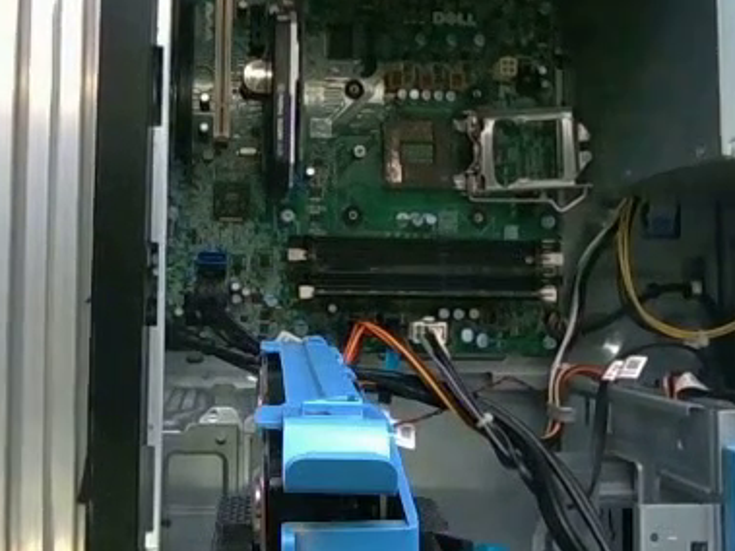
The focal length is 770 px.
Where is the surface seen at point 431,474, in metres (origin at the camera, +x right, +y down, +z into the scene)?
(0.036, 0.115, 0.460)

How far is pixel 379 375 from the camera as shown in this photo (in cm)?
40.5

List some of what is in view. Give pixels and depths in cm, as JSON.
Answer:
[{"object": "disk", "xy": [338, 522], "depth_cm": 12.1}]

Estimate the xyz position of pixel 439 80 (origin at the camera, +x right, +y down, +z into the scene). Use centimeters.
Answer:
(4.2, -11.6, 46.2)

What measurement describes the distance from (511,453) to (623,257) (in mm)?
134

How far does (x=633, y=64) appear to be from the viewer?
41.1cm

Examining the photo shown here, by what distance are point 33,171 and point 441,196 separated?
9.52 inches

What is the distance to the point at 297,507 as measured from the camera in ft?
0.415

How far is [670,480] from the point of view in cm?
36.4

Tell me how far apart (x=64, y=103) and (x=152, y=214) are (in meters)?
0.201

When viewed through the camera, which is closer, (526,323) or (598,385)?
(598,385)

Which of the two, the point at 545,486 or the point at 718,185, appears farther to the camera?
the point at 718,185

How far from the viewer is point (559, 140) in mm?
458

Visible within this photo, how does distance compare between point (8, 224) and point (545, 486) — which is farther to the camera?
point (8, 224)

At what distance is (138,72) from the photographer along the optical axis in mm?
278

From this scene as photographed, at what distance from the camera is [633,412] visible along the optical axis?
388 millimetres

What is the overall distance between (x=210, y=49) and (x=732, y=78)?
0.266m

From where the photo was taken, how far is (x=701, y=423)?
344 mm
